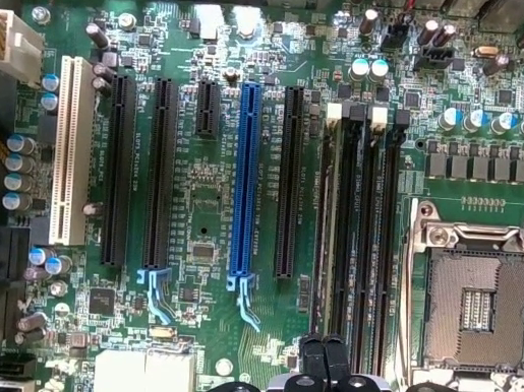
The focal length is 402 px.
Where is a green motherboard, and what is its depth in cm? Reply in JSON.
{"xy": [210, 184], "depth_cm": 19.5}
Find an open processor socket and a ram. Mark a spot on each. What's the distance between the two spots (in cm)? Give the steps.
Open processor socket: at (479, 305), depth ≈ 19.4 cm
Ram: at (328, 223), depth ≈ 19.3 cm
Offset in the image plane ≈ 8.4 cm
Depth offset = 19.4 - 19.3 = 0.1 cm
Total distance = √(offset in the image plane² + depth offset²) = √(8.4² + 0.1²) = 8.4 cm
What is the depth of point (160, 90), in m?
0.185
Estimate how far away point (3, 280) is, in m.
0.148
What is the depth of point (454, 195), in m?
0.195
